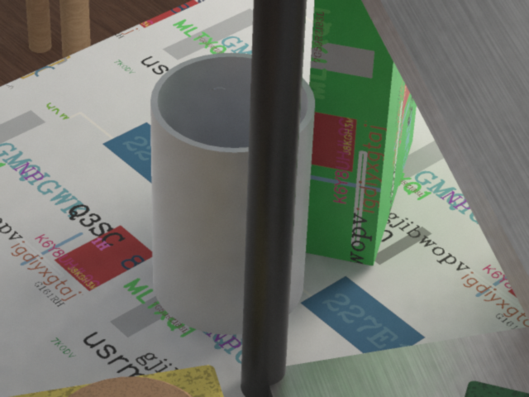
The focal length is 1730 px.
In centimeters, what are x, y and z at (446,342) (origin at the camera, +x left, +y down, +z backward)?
(-8.2, 6.5, -78.1)

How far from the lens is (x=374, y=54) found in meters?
0.755

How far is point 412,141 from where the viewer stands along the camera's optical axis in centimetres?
91.0

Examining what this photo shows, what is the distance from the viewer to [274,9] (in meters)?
0.629

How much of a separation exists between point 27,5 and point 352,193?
4.448ft

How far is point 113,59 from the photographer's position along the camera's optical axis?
0.957m

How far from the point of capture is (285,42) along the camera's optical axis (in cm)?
63.8

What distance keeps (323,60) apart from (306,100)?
2.0 cm

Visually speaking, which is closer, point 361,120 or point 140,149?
point 361,120

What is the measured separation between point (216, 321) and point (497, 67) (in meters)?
0.328

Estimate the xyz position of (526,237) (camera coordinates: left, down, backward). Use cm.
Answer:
(-6.6, 1.0, -43.4)

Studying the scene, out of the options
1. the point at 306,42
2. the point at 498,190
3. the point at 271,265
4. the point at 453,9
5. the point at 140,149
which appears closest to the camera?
the point at 498,190

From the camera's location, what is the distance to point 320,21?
0.751 m

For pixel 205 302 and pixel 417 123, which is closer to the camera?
pixel 205 302

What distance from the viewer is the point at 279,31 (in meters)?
0.635

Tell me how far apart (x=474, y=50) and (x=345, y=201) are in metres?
0.321

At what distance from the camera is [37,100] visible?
0.926 meters

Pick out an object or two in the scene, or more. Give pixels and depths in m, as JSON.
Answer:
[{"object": "mug", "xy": [212, 190], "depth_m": 0.741}]
